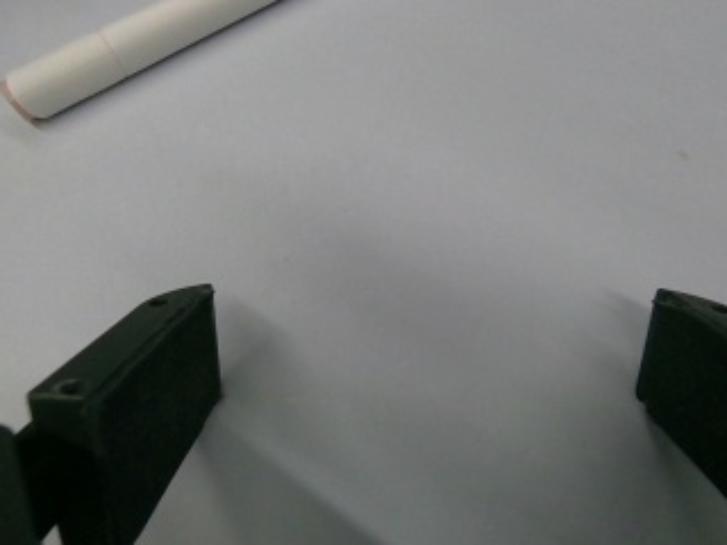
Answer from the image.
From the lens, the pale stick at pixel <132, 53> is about 13 centimeters away.
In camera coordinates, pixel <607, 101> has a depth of 13 centimeters.
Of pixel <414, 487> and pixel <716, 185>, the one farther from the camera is pixel <716, 185>.
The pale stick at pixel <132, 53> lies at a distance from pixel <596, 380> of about 14 centimeters.
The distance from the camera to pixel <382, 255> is 11 centimeters.
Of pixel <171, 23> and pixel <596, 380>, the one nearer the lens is pixel <596, 380>.
